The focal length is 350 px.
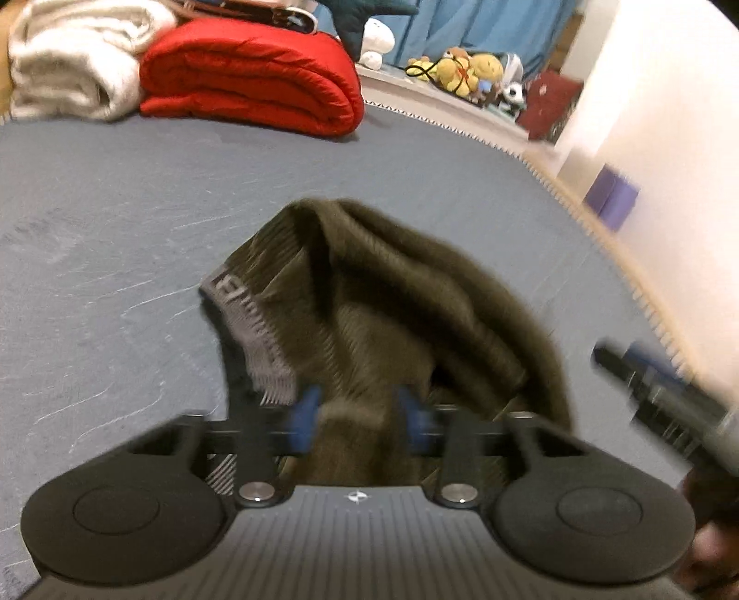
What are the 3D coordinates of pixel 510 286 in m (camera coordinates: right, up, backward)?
(0.259, 0.042, -0.570)

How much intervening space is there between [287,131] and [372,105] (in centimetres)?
58.5

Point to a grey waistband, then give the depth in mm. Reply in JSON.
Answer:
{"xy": [249, 319], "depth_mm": 326}

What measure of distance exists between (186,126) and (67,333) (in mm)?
629

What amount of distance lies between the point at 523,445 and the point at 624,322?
81.3 centimetres

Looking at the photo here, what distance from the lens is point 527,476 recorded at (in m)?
0.062

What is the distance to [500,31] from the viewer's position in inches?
55.98

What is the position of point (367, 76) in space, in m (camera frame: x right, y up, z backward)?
(0.019, 0.903, -1.113)

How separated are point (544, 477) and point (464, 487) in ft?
0.060

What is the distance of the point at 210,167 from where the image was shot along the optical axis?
0.563 metres

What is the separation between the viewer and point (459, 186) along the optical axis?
0.838m

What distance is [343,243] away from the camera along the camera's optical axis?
0.293 m

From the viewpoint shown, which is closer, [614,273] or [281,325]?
[281,325]

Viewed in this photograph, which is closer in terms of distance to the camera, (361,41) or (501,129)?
(361,41)

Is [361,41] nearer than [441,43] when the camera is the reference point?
Yes

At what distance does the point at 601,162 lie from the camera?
4.208 feet

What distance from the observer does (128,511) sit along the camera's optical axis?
4.6 centimetres

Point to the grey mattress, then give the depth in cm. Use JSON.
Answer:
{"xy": [115, 222], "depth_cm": 39.7}

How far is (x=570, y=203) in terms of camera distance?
1.086 m
